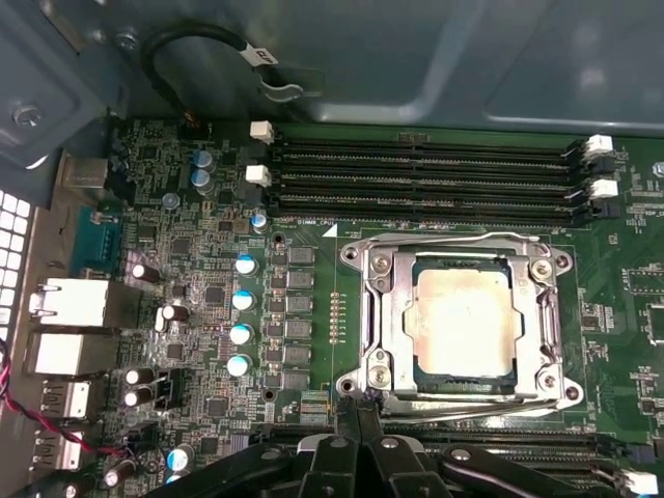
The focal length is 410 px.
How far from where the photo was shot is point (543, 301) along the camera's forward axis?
176 millimetres

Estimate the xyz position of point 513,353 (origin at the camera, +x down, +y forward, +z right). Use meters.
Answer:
(0.041, 0.169, 0.075)

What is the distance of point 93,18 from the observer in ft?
0.42

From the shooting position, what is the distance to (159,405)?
16.0 cm

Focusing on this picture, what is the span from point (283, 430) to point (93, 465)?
0.08 meters

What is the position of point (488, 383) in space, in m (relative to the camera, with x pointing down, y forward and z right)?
(0.053, 0.169, 0.065)

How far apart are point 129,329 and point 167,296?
0.02 meters

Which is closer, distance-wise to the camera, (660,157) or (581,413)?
(581,413)

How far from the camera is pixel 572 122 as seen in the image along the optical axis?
0.19 meters

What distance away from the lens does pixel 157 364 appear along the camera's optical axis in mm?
173

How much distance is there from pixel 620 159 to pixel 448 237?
3.79 inches

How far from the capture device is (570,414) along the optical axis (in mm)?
171

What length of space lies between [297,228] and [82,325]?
0.09m

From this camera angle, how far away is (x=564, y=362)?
176 mm

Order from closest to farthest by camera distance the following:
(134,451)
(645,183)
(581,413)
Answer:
(134,451) < (581,413) < (645,183)

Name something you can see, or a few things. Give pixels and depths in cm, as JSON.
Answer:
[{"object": "cpu", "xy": [462, 325], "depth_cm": 17.0}, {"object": "green motherboard", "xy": [209, 239], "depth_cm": 18.4}, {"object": "metal-framed socket", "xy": [379, 312], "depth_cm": 17.4}]

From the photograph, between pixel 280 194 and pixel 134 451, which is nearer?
pixel 134 451

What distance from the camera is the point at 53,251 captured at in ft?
0.52
